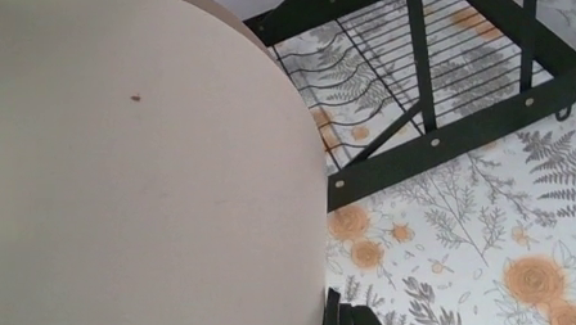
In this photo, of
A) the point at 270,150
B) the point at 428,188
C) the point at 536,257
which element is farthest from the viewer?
the point at 428,188

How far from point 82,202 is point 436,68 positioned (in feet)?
2.027

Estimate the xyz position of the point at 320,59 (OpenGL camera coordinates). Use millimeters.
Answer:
(42, 133, -707)

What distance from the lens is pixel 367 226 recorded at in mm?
527

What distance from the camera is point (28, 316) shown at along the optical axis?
2.23 inches

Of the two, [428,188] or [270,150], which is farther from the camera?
[428,188]

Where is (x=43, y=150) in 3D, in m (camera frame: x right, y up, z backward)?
(-0.031, 0.001, -0.070)

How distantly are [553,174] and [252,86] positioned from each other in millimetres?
484

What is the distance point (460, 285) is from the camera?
465 mm

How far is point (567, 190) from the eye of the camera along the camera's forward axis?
0.494 metres

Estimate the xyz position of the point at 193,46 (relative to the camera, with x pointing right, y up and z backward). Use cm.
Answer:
(-1.6, 1.9, -9.1)

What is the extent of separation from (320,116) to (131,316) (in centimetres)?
58.5

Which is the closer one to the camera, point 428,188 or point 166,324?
point 166,324

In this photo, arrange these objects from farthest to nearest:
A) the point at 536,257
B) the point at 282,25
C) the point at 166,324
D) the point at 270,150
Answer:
the point at 282,25 > the point at 536,257 > the point at 270,150 > the point at 166,324

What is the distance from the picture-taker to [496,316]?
44.0 cm

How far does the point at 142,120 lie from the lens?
0.077 m

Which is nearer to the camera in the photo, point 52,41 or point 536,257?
point 52,41

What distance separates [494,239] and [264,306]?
450mm

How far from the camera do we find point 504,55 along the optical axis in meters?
0.622

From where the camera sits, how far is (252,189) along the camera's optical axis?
0.276ft

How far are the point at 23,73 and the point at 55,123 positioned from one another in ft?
0.037

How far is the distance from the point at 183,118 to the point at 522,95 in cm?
48.4

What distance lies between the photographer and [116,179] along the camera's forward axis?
7.0 cm
